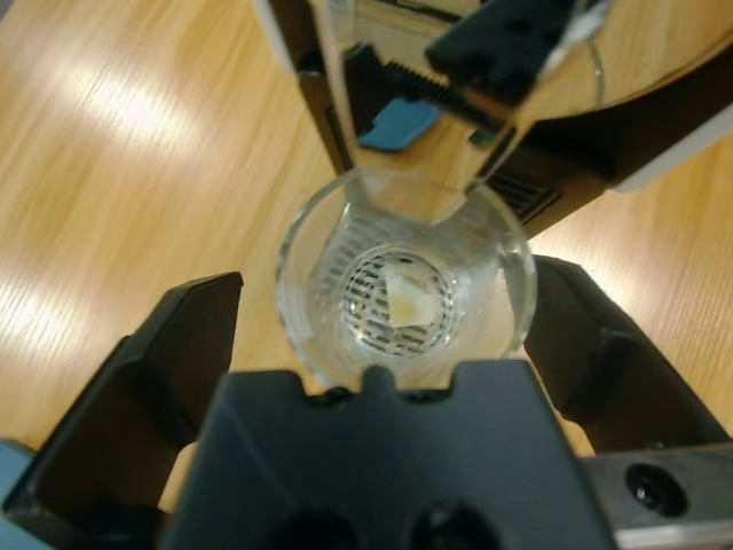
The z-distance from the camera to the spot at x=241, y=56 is 22.5 centimetres.
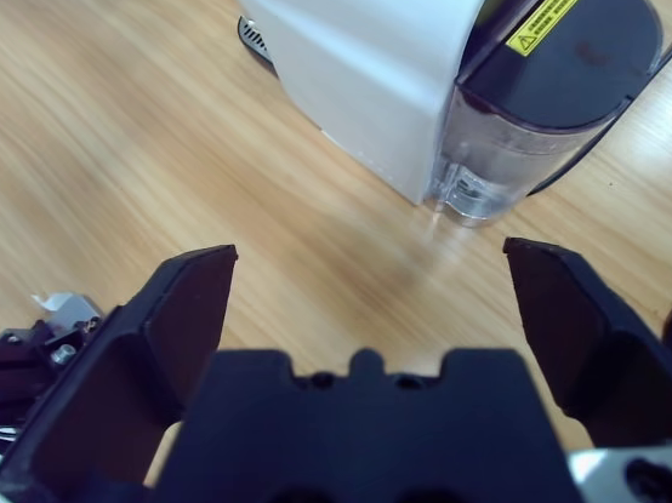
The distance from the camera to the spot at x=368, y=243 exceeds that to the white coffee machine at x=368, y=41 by 13.7 centimetres.
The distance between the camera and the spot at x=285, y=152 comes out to 36.8 centimetres.
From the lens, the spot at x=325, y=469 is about 4.4 centimetres away.
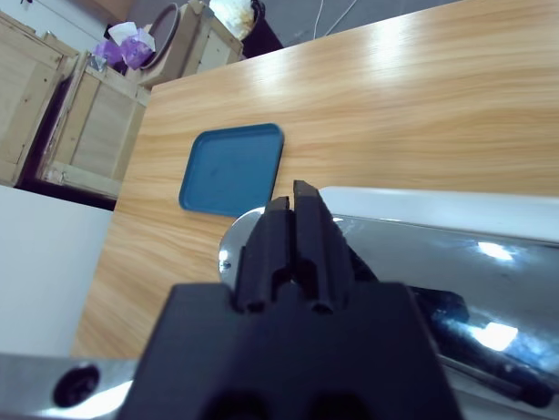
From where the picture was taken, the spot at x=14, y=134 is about 105.8 centimetres away.
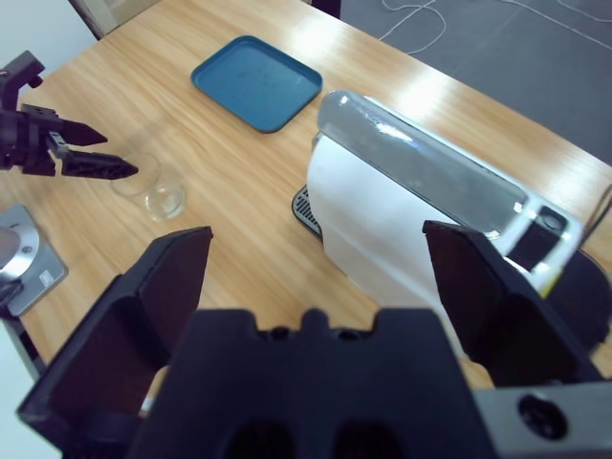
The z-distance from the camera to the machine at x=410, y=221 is 20.8 centimetres.
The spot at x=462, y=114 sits 49.5 centimetres from the camera.
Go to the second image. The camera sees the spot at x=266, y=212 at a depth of 35.6 centimetres.
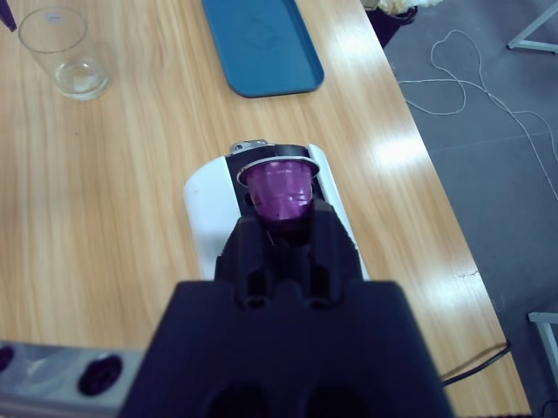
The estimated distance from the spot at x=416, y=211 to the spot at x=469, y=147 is 148.1 centimetres.
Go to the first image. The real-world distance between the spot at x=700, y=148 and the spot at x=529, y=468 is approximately 7.2 centimetres.
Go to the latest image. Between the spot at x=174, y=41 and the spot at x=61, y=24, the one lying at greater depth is the spot at x=174, y=41.
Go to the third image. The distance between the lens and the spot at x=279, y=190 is 41.1 centimetres.
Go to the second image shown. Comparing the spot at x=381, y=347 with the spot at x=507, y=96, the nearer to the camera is the spot at x=507, y=96.
